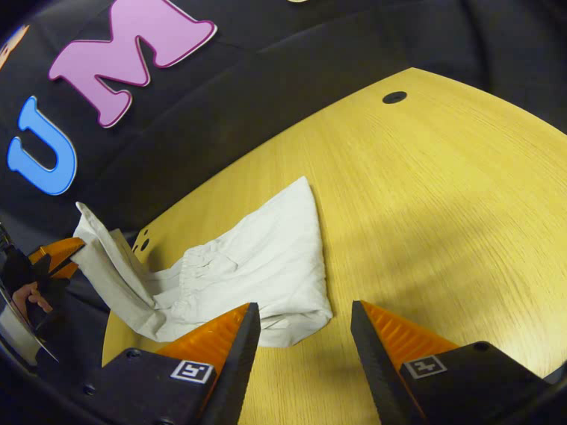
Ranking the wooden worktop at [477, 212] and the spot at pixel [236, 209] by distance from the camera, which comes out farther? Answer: The spot at pixel [236, 209]
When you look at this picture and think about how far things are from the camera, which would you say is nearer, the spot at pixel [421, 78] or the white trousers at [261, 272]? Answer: The white trousers at [261, 272]
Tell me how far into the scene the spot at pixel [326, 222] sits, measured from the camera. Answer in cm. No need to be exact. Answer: 31 cm
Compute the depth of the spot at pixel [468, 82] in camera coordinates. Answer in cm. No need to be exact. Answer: 39 cm
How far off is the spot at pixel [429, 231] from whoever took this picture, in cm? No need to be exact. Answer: 21 cm
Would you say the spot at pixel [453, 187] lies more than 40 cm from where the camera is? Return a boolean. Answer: False
